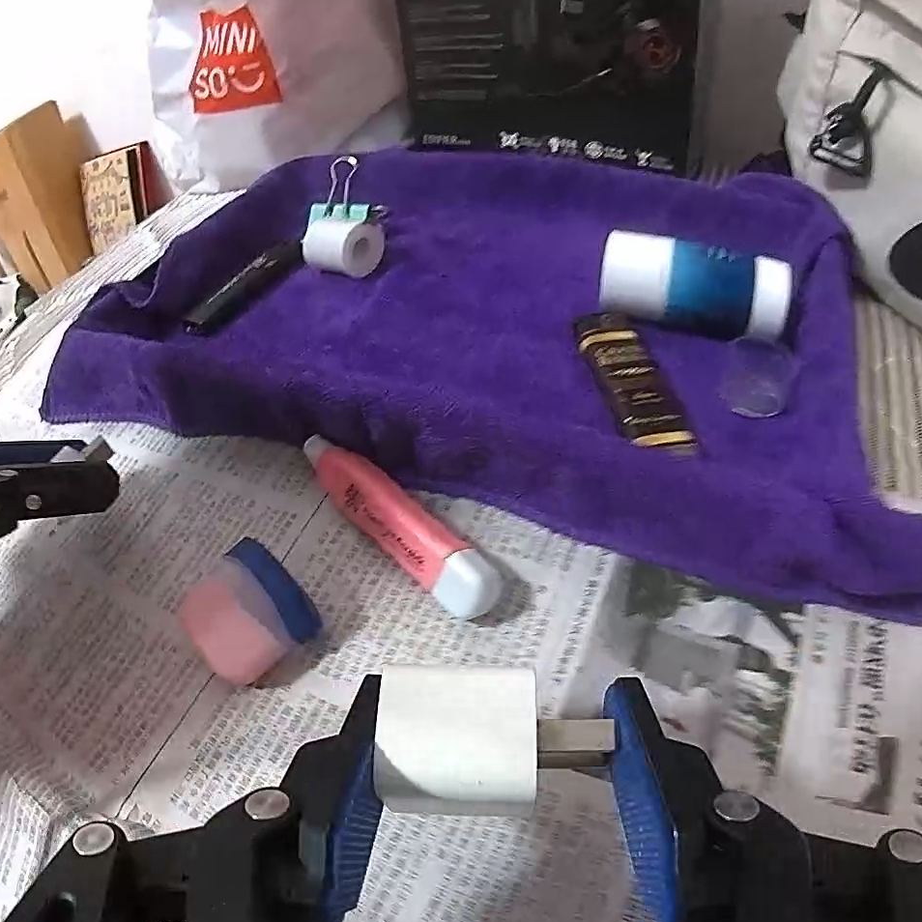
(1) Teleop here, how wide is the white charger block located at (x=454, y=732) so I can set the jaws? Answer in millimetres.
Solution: 28
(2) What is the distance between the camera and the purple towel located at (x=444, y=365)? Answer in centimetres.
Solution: 22.5
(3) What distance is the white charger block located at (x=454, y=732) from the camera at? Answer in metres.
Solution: 0.098
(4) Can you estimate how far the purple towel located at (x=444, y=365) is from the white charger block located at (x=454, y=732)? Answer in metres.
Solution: 0.163
